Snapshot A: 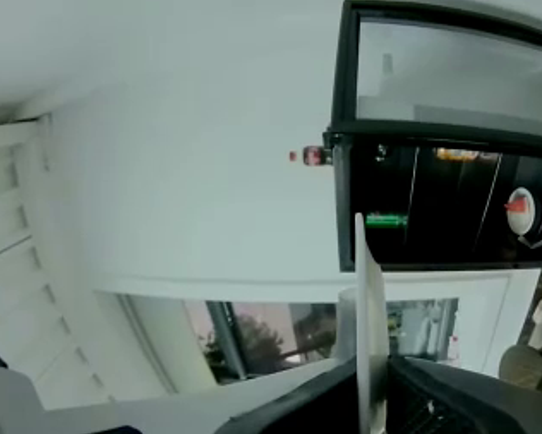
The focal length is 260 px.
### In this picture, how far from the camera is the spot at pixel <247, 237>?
1.09m

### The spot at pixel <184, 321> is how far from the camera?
1.69m

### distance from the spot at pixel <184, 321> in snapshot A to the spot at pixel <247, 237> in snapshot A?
0.96m

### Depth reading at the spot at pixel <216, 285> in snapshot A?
1.23m

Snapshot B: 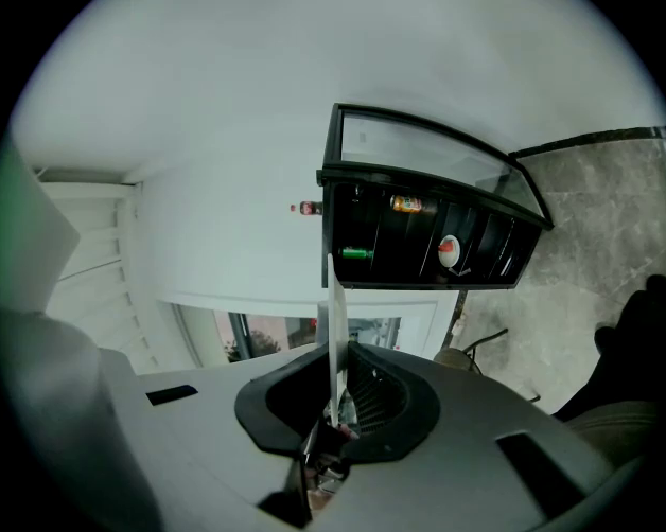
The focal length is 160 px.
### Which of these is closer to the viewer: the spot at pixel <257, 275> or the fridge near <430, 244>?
the fridge near <430, 244>

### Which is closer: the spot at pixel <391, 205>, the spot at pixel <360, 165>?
the spot at pixel <360, 165>

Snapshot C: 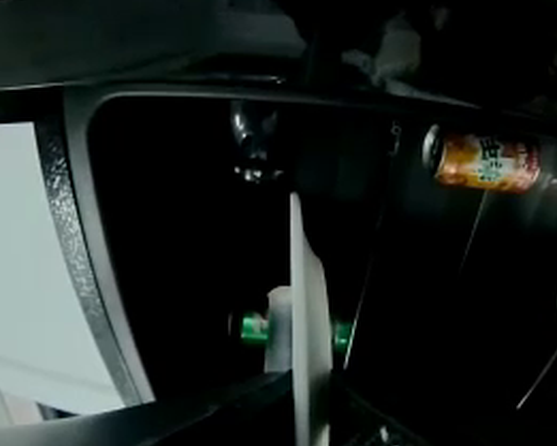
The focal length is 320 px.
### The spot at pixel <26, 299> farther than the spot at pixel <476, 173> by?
0.37m

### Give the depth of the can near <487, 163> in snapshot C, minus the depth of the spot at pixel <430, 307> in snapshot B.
-0.69m

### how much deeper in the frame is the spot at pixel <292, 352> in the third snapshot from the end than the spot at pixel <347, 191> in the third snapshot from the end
1.10m

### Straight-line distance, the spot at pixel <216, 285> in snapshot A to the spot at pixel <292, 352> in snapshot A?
0.80m

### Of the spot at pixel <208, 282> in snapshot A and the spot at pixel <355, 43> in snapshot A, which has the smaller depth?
the spot at pixel <355, 43> in snapshot A

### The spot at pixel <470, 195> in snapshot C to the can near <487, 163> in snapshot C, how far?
0.13m

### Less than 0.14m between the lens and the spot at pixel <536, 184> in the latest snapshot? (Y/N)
N

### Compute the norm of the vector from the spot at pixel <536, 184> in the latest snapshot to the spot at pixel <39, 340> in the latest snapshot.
0.98m

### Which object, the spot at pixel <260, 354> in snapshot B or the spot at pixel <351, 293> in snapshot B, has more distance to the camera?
the spot at pixel <260, 354> in snapshot B

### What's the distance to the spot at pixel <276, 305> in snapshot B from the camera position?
0.95m

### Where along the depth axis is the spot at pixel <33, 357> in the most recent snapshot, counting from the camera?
0.69m

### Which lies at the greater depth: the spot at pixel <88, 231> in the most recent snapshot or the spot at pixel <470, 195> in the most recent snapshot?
the spot at pixel <470, 195> in the most recent snapshot

